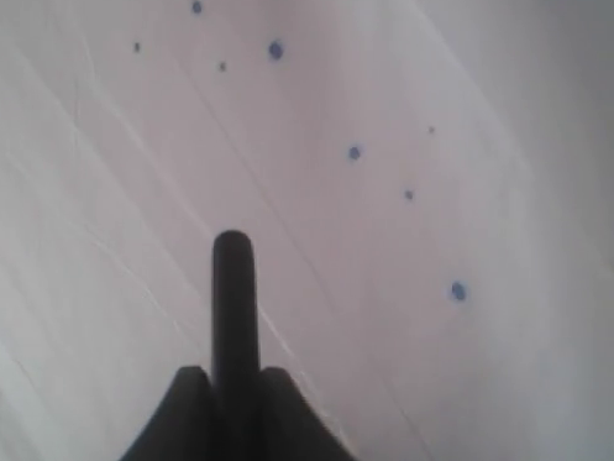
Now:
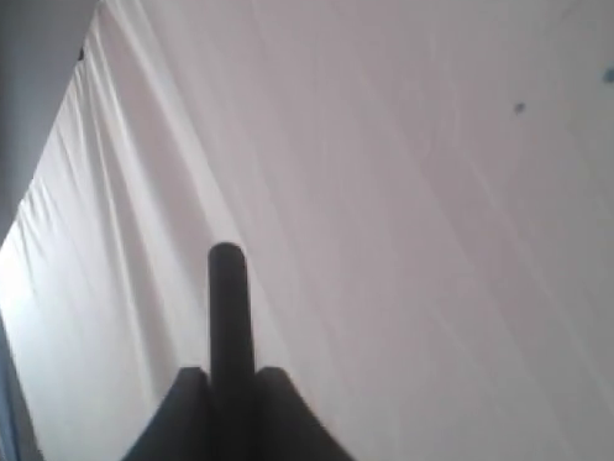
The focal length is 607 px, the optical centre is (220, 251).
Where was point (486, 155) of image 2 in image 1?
[116, 90]
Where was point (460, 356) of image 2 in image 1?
[135, 286]
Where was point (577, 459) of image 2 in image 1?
hidden
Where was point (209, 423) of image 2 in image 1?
on the gripper
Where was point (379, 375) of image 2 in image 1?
[75, 322]
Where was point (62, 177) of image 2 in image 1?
out of view
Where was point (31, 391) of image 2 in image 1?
out of view
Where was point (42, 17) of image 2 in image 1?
out of view
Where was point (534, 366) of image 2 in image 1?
[190, 279]
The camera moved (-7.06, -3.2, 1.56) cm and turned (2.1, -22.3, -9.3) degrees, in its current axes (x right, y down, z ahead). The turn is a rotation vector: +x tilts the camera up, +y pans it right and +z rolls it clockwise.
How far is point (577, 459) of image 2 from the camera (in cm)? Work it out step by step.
Same point in image 1: hidden, so can't triangulate
Estimated depth ≈ 43.3 cm
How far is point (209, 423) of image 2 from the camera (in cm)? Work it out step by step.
Same point in image 1: it moves with the camera, so can't triangulate
Estimated depth ≈ 10.3 cm
